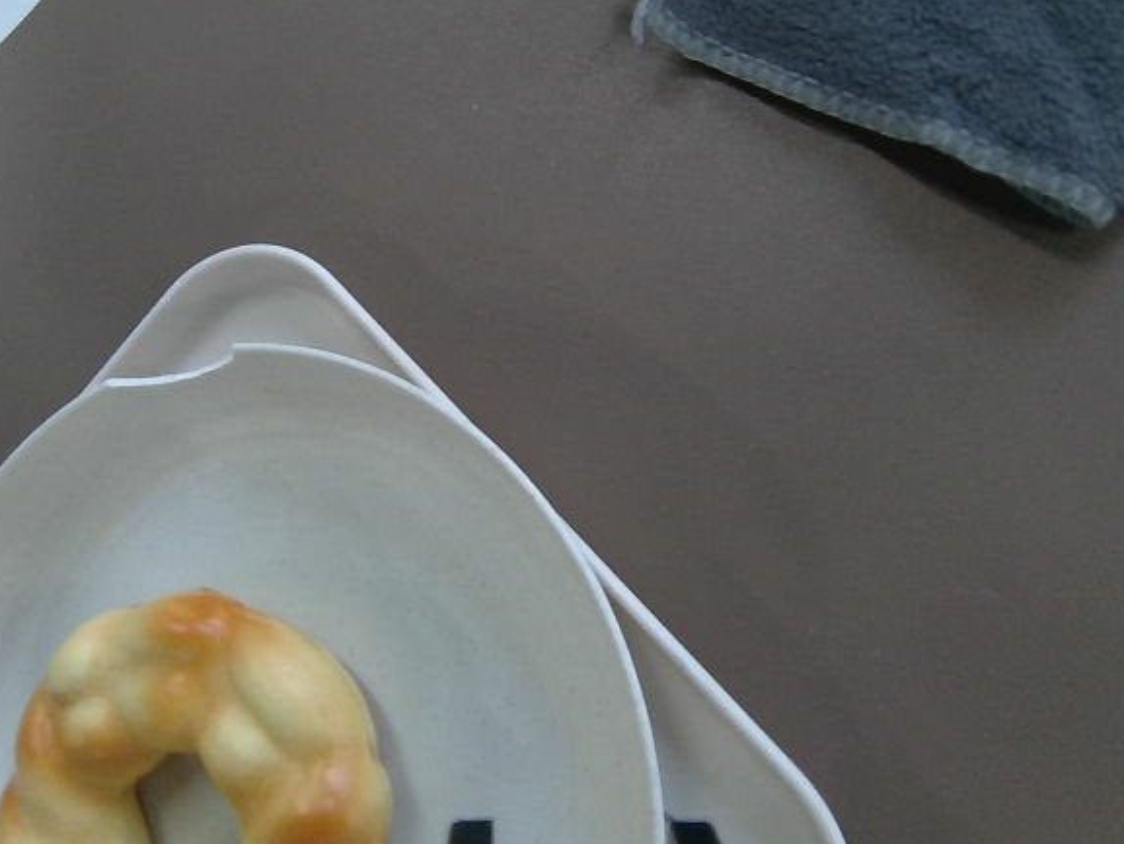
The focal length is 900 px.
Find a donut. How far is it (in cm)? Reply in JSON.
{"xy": [199, 733], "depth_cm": 18.9}
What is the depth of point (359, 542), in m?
0.219
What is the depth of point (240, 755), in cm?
18.3
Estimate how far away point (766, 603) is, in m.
0.197
